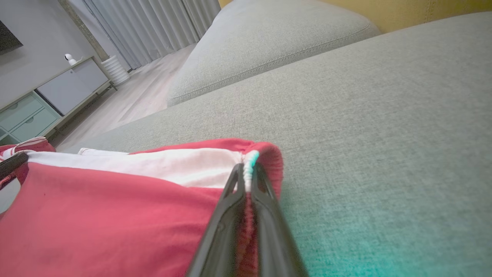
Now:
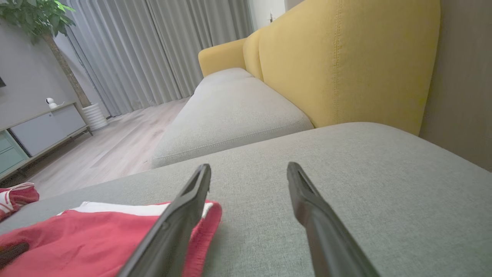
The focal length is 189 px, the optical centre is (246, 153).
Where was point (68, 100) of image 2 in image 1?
[86, 54]
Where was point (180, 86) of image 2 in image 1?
[197, 27]
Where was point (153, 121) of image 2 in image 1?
[172, 69]
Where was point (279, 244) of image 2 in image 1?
[434, 237]
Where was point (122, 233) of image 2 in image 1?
[102, 200]
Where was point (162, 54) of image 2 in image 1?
out of view
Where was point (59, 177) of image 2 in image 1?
[91, 133]
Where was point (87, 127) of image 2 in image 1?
[111, 82]
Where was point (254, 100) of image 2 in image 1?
[291, 11]
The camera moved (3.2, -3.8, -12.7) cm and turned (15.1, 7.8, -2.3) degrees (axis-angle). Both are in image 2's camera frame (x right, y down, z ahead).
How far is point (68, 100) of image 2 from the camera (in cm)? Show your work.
Match in image 1: (86, 54)
Lens distortion: too large to triangulate
Estimated depth ≈ 268.9 cm
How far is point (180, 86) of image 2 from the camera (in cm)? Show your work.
Match in image 1: (197, 27)
Lens distortion: small
With the camera's turn undone = (197, 27) rotated by (-15.1, -7.8, 2.3) degrees = (180, 84)
Parallax in y = 84 - 86 = -2 px, too small to triangulate
Estimated depth ≈ 351.1 cm
